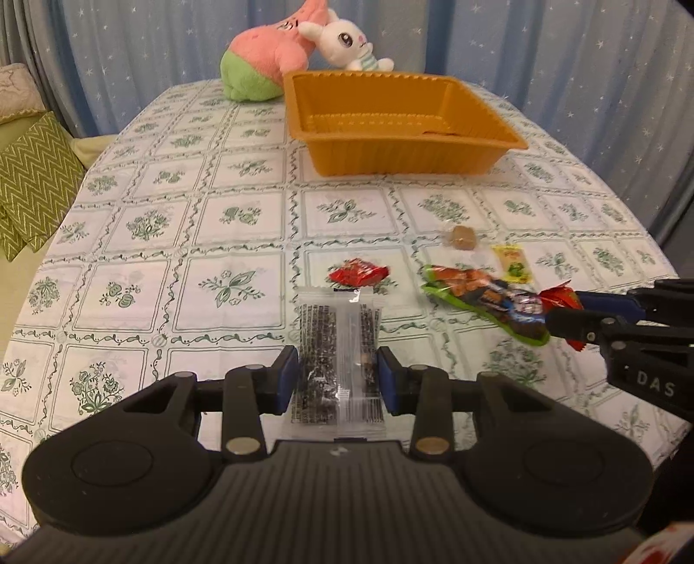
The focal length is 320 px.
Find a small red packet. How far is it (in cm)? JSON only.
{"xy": [358, 273], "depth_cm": 23.3}
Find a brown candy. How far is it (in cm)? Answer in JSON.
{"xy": [462, 237], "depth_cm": 27.5}
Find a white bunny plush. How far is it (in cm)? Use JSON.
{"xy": [347, 46], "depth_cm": 45.1}
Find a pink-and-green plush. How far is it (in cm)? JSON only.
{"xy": [265, 65], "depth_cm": 41.9}
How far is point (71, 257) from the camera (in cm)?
24.7
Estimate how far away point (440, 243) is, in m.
0.280
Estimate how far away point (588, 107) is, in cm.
63.9
